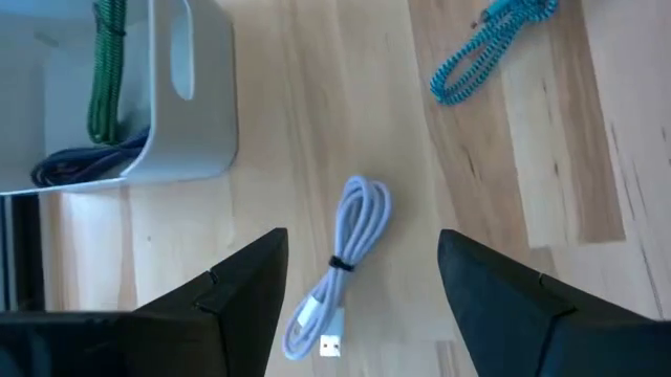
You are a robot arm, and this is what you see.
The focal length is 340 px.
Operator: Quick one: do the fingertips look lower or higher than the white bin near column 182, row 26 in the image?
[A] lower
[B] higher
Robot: A
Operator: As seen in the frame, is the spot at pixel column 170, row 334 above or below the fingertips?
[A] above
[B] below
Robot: B
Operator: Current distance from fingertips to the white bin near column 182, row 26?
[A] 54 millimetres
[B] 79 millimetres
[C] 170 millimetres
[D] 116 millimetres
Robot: C
